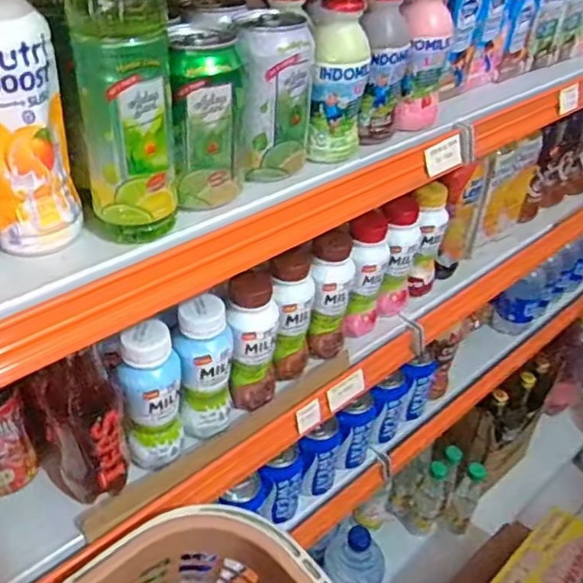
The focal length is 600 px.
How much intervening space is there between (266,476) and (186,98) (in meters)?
0.49

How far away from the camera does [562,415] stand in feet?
4.76

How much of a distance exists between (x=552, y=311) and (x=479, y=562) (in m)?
0.46

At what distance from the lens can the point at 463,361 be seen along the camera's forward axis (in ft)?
3.83

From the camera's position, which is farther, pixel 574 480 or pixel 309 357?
pixel 574 480

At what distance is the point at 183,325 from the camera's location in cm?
50.2

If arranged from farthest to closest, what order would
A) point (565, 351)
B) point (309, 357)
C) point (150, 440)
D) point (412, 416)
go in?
point (565, 351), point (412, 416), point (309, 357), point (150, 440)

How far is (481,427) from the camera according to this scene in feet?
3.89

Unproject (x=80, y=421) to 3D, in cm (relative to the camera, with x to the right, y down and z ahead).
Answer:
(-16.4, 10.0, 45.9)

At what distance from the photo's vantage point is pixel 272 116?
42.1cm

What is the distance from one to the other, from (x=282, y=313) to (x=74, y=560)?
0.27 m

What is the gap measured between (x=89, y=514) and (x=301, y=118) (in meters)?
0.37

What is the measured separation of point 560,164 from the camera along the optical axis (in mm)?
918

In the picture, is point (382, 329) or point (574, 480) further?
point (574, 480)

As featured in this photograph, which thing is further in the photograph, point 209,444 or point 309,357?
point 309,357

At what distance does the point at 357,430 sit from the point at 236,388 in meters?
0.28

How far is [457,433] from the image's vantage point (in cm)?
117.3

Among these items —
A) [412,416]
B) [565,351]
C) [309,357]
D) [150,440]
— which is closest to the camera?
[150,440]

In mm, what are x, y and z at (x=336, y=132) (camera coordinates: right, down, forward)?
(34, -126, 476)

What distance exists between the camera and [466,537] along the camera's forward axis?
3.963 ft

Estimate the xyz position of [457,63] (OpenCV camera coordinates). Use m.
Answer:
(0.163, -0.227, 0.604)

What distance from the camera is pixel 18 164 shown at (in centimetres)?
33.1

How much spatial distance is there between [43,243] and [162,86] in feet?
0.41
